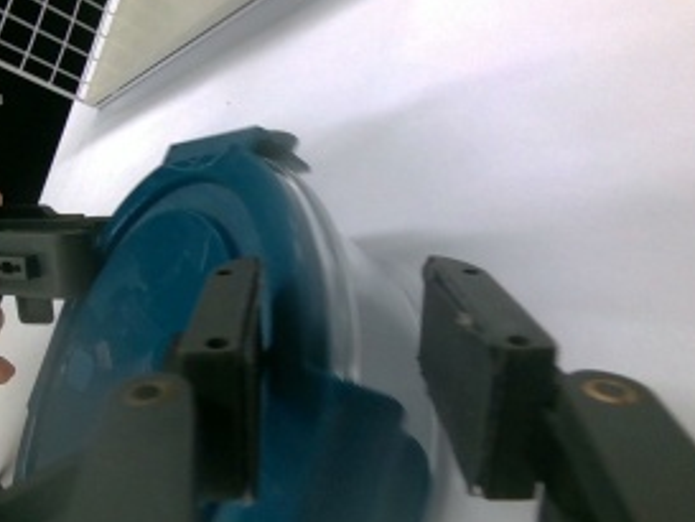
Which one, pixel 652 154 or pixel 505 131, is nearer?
pixel 652 154

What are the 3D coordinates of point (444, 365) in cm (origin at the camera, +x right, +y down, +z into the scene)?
(1.5, 1.6, 8.9)

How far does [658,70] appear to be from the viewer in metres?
0.142

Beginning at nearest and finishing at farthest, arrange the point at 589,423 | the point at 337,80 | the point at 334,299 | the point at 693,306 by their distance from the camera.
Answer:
1. the point at 589,423
2. the point at 334,299
3. the point at 693,306
4. the point at 337,80

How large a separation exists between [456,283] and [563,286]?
0.060 m

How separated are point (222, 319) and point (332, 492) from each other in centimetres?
3.2

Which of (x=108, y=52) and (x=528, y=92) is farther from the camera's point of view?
(x=108, y=52)

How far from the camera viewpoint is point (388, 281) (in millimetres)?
180

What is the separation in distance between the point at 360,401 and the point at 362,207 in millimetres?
121

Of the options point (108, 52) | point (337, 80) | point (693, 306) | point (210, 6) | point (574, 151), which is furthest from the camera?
point (108, 52)

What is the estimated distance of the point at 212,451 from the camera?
72 mm

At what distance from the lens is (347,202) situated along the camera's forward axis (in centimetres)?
20.8

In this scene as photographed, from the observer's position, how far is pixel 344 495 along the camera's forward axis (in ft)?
0.284

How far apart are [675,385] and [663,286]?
2.1 cm

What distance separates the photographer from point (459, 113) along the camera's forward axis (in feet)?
0.602

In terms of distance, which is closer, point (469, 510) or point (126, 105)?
point (469, 510)

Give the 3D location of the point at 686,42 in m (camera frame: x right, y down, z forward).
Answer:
(0.080, -0.052, 0.140)

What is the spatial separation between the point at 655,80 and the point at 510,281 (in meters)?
0.059

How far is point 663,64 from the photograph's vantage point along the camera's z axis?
0.142 metres

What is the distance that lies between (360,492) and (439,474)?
0.216 feet

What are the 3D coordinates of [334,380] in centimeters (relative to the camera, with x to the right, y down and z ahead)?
(-0.2, 1.9, 8.8)

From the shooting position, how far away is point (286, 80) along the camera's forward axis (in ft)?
0.887

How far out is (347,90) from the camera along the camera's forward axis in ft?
0.759
